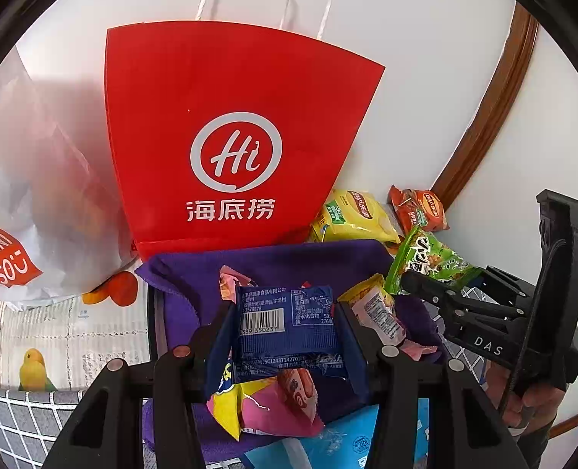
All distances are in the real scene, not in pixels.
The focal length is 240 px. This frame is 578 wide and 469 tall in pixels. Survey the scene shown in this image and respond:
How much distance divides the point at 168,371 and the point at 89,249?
0.698ft

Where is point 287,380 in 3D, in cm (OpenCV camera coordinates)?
(-0.1, 11.3, 15.7)

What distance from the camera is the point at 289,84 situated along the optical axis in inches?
6.34

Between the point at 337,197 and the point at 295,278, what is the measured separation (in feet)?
0.54

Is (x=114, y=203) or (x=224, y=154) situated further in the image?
(x=114, y=203)

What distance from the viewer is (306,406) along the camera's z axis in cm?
13.5

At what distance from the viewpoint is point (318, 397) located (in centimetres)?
19.5

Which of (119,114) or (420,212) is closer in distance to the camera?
(119,114)

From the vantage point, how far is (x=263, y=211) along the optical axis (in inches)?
10.21

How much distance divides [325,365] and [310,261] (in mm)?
221

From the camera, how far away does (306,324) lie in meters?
0.10

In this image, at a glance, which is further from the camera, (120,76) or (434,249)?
(434,249)

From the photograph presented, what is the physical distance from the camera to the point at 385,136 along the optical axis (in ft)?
1.25

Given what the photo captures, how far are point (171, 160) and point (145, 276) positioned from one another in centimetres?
12.4

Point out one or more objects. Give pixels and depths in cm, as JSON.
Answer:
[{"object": "purple-lined bin", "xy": [289, 260], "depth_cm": 30.5}, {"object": "blue snack packet", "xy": [289, 325], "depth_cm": 10.4}]

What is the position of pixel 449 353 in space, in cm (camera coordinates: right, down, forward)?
(25.1, 18.1, 26.7)

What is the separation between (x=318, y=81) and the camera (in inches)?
6.47

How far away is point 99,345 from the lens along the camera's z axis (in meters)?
0.17
